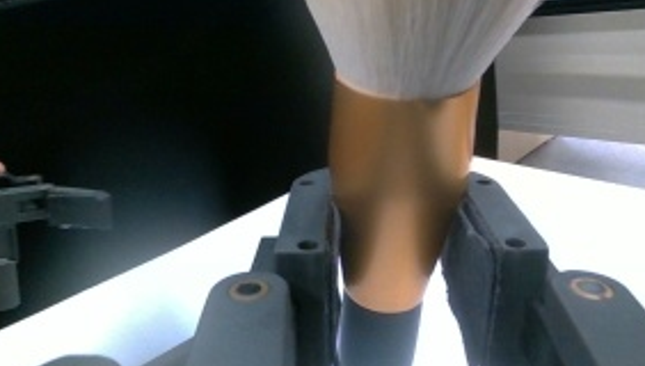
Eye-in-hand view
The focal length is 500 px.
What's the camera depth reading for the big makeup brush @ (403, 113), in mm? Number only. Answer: 78
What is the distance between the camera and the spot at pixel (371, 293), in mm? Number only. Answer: 101
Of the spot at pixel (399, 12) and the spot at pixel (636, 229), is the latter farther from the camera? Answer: Yes.
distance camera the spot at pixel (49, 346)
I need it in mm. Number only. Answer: 443
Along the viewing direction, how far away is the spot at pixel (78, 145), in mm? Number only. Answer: 1165
